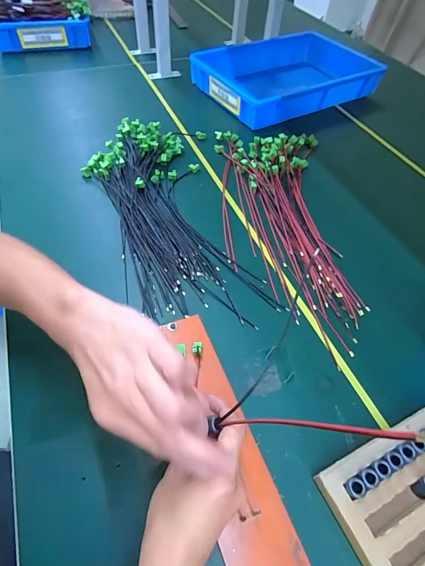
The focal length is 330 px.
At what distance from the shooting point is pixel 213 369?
410 mm

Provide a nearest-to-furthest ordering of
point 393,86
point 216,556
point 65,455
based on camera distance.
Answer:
point 216,556, point 65,455, point 393,86

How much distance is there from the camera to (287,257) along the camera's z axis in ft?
1.775

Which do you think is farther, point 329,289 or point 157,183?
point 157,183

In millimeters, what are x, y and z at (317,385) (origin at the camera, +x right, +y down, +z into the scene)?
(132, 127, 420)

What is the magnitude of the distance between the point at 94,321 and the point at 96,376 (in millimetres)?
48

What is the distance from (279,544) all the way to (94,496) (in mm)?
185

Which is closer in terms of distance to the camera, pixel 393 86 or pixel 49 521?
pixel 49 521

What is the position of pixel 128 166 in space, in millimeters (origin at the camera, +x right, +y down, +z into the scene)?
(-161, -224, 619)

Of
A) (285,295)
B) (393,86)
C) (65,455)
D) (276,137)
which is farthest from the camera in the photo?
(393,86)

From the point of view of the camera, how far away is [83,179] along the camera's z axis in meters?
0.631

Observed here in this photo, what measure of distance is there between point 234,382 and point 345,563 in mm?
195

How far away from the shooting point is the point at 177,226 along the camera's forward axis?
0.557m

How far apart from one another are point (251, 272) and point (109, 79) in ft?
2.331

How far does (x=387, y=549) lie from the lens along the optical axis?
0.310m

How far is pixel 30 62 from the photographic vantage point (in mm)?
878

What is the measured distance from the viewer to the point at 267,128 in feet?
2.543

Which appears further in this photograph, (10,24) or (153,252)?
(10,24)

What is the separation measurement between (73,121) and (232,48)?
19.20 inches

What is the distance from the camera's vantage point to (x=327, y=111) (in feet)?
2.758

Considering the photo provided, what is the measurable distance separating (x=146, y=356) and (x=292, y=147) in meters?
0.606

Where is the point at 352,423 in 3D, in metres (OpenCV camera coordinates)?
(0.164, 0.164, 0.397)

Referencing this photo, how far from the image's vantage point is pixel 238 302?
1.581ft
